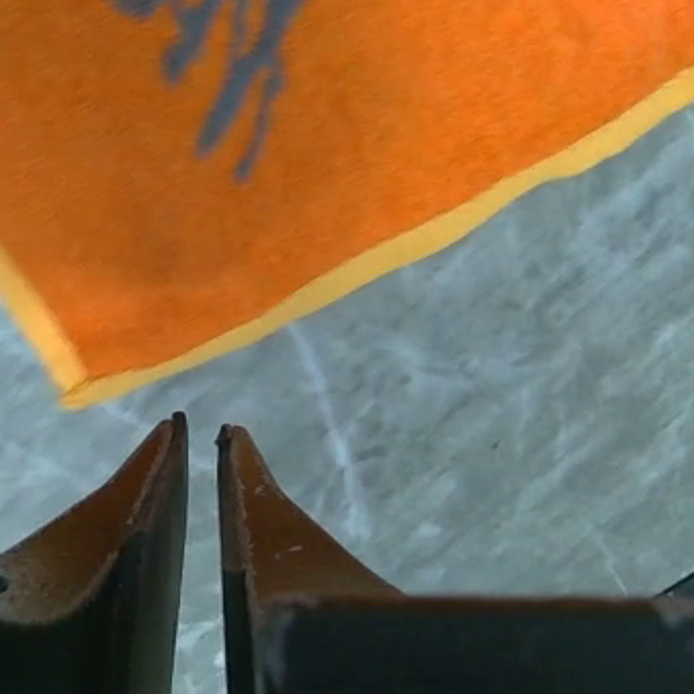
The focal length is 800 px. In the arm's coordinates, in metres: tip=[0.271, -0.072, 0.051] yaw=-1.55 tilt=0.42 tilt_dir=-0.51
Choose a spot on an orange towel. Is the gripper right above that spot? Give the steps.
Orange towel: pixel (199, 89)
Where the gripper would land: (172, 336)
Error right in the image ≈ 0.007 m
Error up in the image ≈ 0.055 m
Image right, in the arm's axes = (cos(yaw), sin(yaw)) = (cos(-1.55), sin(-1.55)) = (0.021, -1.000)
Image up, in the arm's axes = (-sin(yaw), cos(yaw)) = (1.000, 0.021)
Move = error right × image right + error up × image up = 0.007 × (0.021, -1.000) + 0.055 × (1.000, 0.021) = (0.055, -0.006) m
New position = tip + move = (0.271, -0.072) + (0.055, -0.006) = (0.326, -0.078) m
Length of the move = √(0.055² + (-0.006)²) = 0.055 m
Lined up (within 0.02 m)? 0.055 ≥ 0.02, so no
